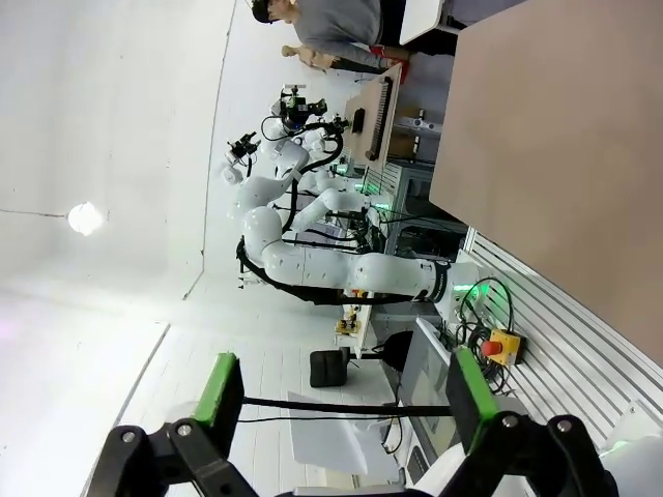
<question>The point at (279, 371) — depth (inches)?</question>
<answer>Roughly 147.4 inches</answer>
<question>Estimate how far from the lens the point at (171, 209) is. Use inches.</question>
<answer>Roughly 209.0 inches</answer>
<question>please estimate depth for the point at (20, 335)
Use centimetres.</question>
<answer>Roughly 317.6 centimetres</answer>
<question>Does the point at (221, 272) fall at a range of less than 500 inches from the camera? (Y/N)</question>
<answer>Y</answer>
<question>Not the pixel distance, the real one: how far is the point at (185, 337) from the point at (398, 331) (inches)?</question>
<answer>Roughly 104.5 inches</answer>
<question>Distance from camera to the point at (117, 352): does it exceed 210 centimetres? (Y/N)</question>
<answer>Y</answer>
